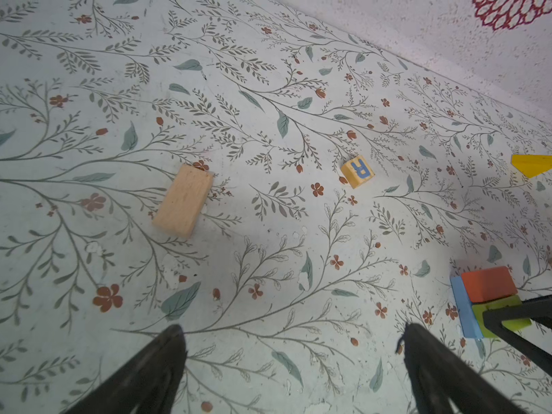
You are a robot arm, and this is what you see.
**Question:** Measuring sideways from the wood block tower, which edge of the frame, right or left, could a ruler reach in the shortest distance?
**Answer:** right

**Question:** Seen from the camera, does reaching the plain tan oblong wood block located at (183, 200) from its right put the hand between the wood block tower and the plain tan oblong wood block located at (183, 200)?
**Answer:** yes

